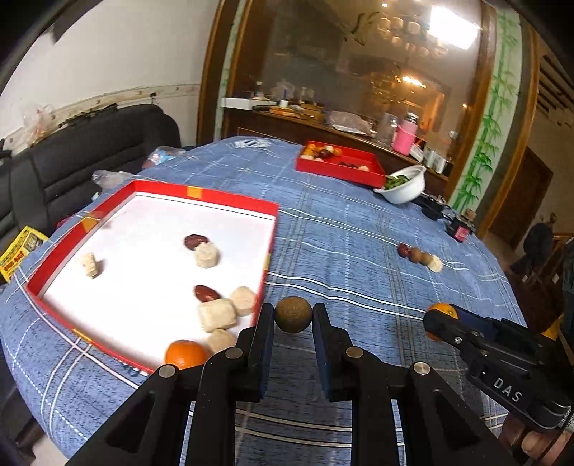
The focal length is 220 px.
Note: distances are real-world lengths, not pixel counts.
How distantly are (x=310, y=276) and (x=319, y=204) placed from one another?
0.614 ft

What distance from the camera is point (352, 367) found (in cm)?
6.9

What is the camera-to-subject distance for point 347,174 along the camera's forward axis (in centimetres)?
52.3

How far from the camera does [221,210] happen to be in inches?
12.60

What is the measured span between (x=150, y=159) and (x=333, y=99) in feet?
3.122

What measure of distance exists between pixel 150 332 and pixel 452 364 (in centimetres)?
32.6

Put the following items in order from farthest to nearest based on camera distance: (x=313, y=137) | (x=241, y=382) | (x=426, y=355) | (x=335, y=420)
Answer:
(x=313, y=137) > (x=426, y=355) > (x=335, y=420) > (x=241, y=382)

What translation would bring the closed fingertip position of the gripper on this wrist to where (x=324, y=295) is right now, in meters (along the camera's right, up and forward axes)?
(0.041, -0.011, 0.110)

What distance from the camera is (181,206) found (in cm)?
30.9

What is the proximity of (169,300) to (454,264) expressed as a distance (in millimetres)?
481

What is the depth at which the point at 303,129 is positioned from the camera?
877 millimetres

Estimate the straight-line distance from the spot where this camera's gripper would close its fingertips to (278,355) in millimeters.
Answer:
72

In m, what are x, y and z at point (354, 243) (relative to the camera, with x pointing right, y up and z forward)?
(0.103, 0.017, 0.332)

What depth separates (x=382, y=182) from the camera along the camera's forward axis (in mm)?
508

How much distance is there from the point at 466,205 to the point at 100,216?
130.3cm

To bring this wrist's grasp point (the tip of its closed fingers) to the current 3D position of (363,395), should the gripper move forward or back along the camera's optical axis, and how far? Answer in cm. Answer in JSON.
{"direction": "back", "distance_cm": 7.7}

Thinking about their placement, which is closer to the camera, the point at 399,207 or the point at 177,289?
the point at 177,289

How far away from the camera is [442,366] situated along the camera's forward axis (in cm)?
18.4

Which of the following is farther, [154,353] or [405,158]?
[405,158]

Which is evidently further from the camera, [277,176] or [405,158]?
[405,158]

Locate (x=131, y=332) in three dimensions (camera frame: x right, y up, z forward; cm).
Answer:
(-14.0, -7.0, 15.2)

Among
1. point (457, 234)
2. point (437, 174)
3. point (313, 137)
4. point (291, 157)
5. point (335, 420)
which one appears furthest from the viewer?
point (313, 137)

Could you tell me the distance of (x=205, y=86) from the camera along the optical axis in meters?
1.024

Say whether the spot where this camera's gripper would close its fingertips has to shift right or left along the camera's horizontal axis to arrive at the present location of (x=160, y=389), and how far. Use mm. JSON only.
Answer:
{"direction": "left", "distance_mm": 41}

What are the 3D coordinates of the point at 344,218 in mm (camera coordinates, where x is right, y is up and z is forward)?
(102, 66, 387)

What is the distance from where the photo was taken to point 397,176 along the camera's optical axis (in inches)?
20.26

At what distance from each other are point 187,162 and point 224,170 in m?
0.100
